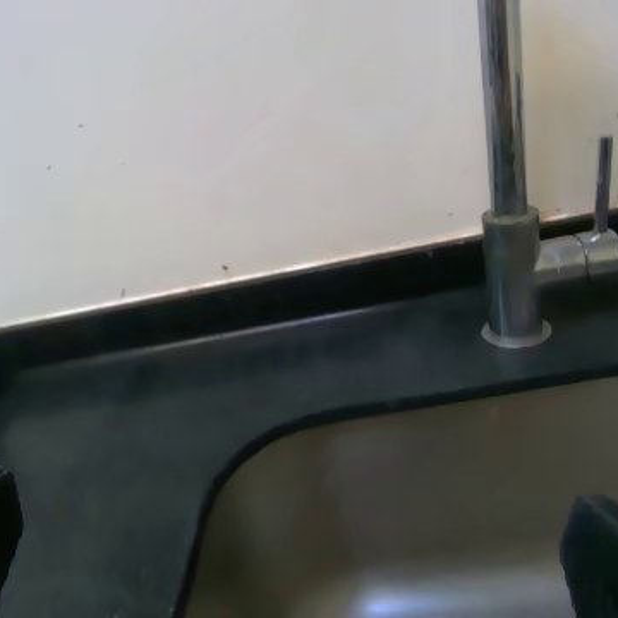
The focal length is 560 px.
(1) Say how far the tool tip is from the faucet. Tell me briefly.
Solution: It measures 0.345 m.
